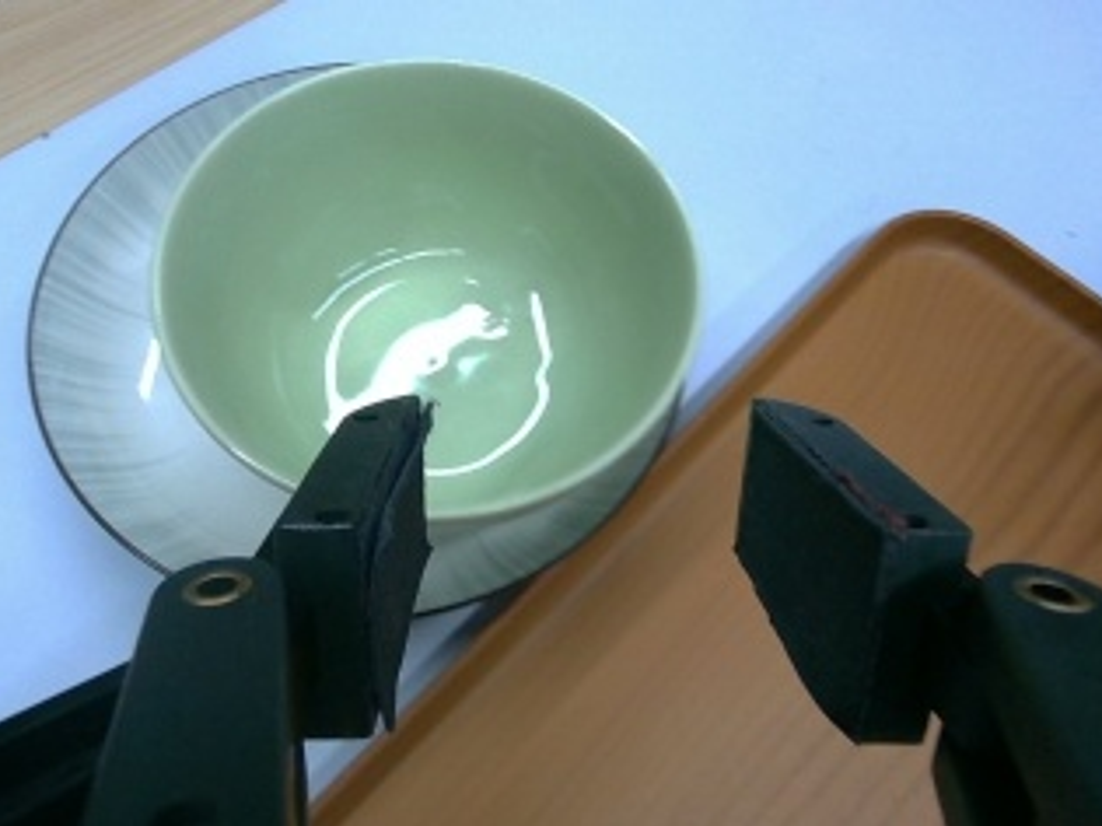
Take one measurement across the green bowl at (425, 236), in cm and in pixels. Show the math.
Real size ≈ 12.2 cm
Edges: (165, 229), (695, 345)
Size in the image = √((695 − 165)² + (345 − 229)²) = 543 px
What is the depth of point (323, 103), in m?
0.19
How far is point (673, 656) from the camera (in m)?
0.21
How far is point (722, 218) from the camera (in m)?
0.27
